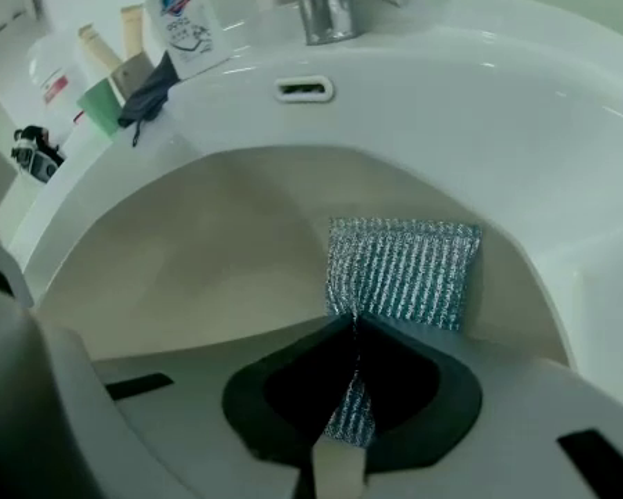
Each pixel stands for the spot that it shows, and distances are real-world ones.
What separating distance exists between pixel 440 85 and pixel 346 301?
0.137 metres

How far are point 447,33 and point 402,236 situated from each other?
16.1cm

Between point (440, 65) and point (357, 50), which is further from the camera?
point (357, 50)

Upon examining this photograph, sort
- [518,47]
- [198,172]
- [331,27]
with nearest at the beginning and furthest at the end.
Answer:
[518,47] < [331,27] < [198,172]

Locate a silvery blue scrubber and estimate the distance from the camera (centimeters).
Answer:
(403, 270), 11.0 centimeters

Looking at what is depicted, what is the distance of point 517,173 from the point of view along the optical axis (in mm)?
81

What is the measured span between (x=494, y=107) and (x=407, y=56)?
59 millimetres

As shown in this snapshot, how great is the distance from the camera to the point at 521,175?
8.0 centimetres

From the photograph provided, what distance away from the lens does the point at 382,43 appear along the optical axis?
96 mm

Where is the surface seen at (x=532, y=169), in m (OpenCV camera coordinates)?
(0.127, -0.043, 0.074)

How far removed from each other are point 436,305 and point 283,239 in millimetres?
135

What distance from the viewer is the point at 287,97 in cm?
13.7

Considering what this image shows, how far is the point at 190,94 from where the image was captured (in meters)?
0.197

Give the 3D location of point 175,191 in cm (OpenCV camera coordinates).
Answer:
(-12.0, -4.5, 16.9)

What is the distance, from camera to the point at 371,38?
0.345 feet

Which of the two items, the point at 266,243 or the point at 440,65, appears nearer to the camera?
the point at 440,65

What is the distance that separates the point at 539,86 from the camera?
0.149 feet

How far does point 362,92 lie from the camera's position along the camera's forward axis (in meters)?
0.106
